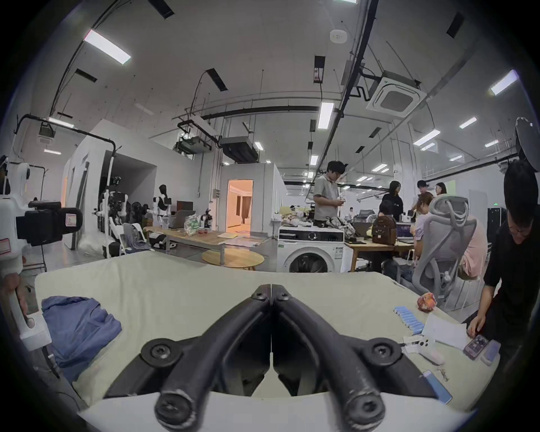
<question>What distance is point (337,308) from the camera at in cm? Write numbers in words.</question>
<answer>fifty-eight centimetres</answer>
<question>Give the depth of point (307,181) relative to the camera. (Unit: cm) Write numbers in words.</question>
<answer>eight hundred ten centimetres</answer>
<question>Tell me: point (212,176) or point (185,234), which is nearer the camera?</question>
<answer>point (185,234)</answer>
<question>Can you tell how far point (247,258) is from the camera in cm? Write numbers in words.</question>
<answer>one hundred eighty-eight centimetres</answer>
